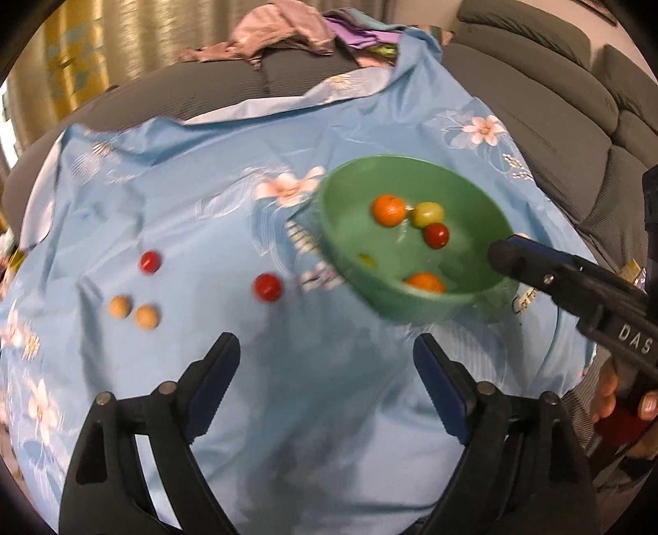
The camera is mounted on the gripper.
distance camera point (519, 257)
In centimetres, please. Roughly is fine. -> 10 centimetres
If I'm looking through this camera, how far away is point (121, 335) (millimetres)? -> 199 millimetres
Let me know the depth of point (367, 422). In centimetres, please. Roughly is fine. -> 17 centimetres
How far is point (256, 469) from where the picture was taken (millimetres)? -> 140 millimetres
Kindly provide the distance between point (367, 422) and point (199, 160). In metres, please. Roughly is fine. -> 0.49 metres
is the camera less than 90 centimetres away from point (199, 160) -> yep
